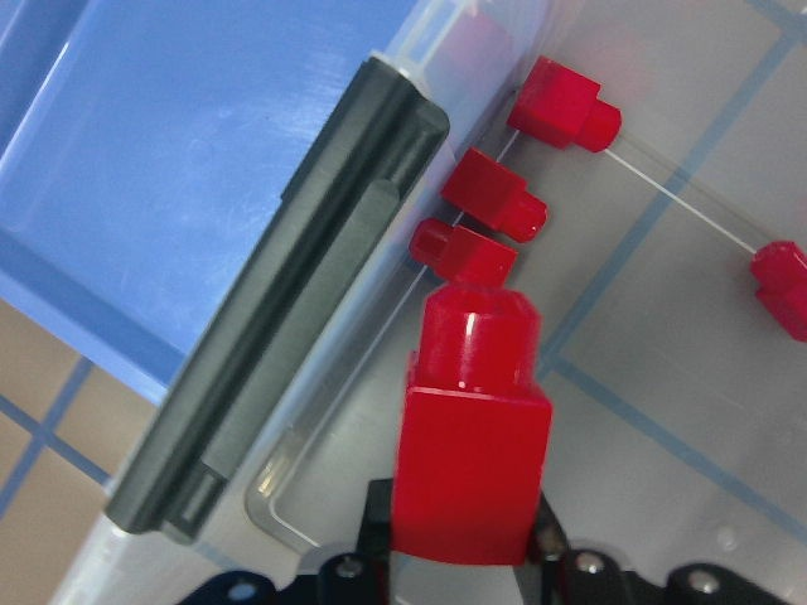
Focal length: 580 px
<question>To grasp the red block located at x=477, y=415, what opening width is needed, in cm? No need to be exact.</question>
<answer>3</answer>
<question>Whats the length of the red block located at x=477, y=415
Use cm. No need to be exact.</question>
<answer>6</answer>
